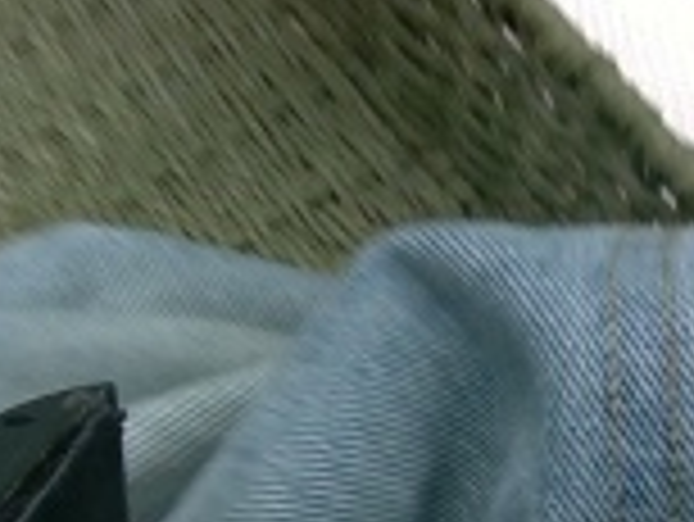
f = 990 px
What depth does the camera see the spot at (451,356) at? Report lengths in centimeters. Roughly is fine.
The depth is 12cm.
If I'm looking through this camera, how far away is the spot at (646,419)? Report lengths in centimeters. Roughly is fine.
Its depth is about 11cm.
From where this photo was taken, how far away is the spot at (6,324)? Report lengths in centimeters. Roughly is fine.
Somewhere near 20cm.
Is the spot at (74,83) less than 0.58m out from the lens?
Yes
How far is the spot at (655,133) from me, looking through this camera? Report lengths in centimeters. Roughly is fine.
16cm from the camera.
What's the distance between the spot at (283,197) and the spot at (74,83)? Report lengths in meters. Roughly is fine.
My estimate is 0.06m.
